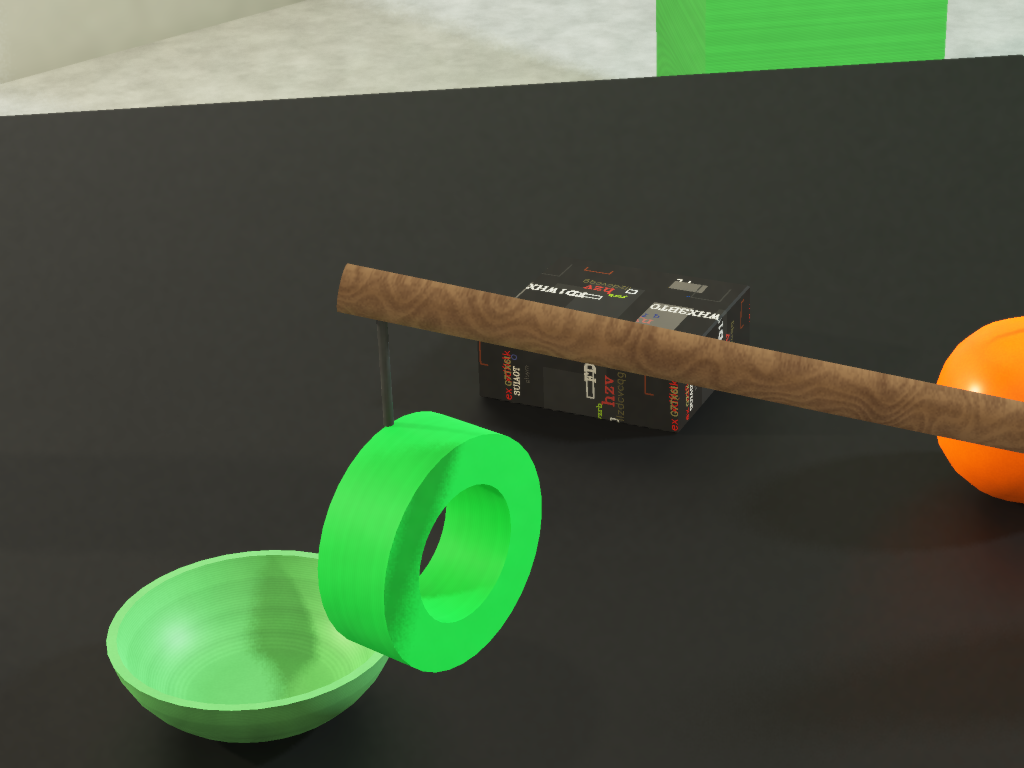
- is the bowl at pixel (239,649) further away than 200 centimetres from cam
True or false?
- False.
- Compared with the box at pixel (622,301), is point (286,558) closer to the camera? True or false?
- True.
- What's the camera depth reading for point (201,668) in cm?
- Approximately 66.8 centimetres.
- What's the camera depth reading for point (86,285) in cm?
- Approximately 94.7 centimetres.
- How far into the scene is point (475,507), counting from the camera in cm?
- Approximately 49.2 centimetres.
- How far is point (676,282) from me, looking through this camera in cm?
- Approximately 85.6 centimetres.
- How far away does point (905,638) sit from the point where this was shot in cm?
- Approximately 67.7 centimetres.
